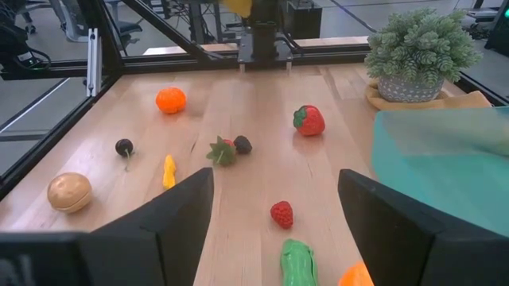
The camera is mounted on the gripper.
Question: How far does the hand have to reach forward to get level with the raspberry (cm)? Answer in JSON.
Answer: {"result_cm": 12.8}

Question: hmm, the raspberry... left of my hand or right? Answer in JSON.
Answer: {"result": "right"}

